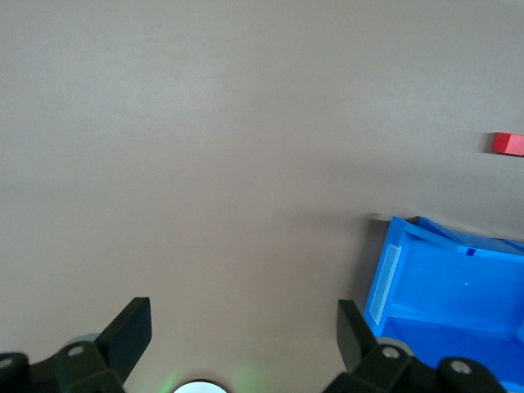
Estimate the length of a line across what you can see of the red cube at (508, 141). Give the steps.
Physical span ≈ 3.5 cm
Edges: (507, 154), (509, 133)
Span in pixels = √((509 − 507)² + (154 − 133)²) = 21 px
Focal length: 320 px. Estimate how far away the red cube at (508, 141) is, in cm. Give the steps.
Distance from the camera = focal length × physical span / span in pixels = 320 × 3.5 / 21 = 53.3 cm
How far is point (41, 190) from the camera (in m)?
0.602
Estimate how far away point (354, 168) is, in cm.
58.7
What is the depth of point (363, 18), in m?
0.528
